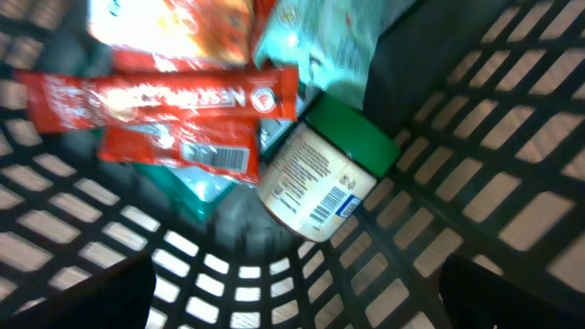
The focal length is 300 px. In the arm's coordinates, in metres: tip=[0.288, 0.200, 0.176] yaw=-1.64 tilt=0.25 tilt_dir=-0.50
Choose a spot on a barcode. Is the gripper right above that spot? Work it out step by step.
Barcode: at (220, 156)
Where the gripper would land: (276, 174)
Error right in the picture ≈ -0.038 m
Error up in the picture ≈ 0.012 m
Picture right, in the arm's axes = (cos(yaw), sin(yaw)) = (cos(-1.64), sin(-1.64)) = (-0.069, -0.998)
Picture up, in the arm's axes = (-sin(yaw), cos(yaw)) = (0.998, -0.069)
Move = error right · picture right + error up · picture up = -0.038 · (-0.069, -0.998) + 0.012 · (0.998, -0.069) = (0.015, 0.037) m
Target = tip + move = (0.288, 0.200) + (0.015, 0.037) = (0.303, 0.237) m
Length of the move = √(0.015² + 0.037²) = 0.040 m
Lined up (within 0.02 m)? 0.040 ≥ 0.02, so no
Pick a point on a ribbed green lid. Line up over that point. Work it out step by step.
Ribbed green lid: at (352, 132)
Where the gripper would land: (276, 174)
Error right in the picture ≈ 0.048 m
Error up in the picture ≈ 0.031 m
Picture right, in the arm's axes = (cos(yaw), sin(yaw)) = (cos(-1.64), sin(-1.64)) = (-0.069, -0.998)
Picture up, in the arm's axes = (-sin(yaw), cos(yaw)) = (0.998, -0.069)
Move = error right · picture right + error up · picture up = 0.048 · (-0.069, -0.998) + 0.031 · (0.998, -0.069) = (0.028, -0.050) m
Target = tip + move = (0.288, 0.200) + (0.028, -0.050) = (0.316, 0.150) m
Length of the move = √(0.028² + (-0.050)²) = 0.057 m
Lined up before moving (within 0.02 m)? 0.057 ≥ 0.02, so no
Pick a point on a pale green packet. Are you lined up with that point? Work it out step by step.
Pale green packet: at (322, 32)
Where the gripper would land: (276, 174)
Error right in the picture ≈ 0.030 m
Error up in the picture ≈ 0.094 m
Picture right, in the arm's axes = (cos(yaw), sin(yaw)) = (cos(-1.64), sin(-1.64)) = (-0.069, -0.998)
Picture up, in the arm's axes = (-sin(yaw), cos(yaw)) = (0.998, -0.069)
Move = error right · picture right + error up · picture up = 0.030 · (-0.069, -0.998) + 0.094 · (0.998, -0.069) = (0.092, -0.036) m
Target = tip + move = (0.288, 0.200) + (0.092, -0.036) = (0.380, 0.164) m
Length of the move = √(0.092² + (-0.036)²) = 0.099 m
Lined up (within 0.02 m)? 0.099 ≥ 0.02, so no
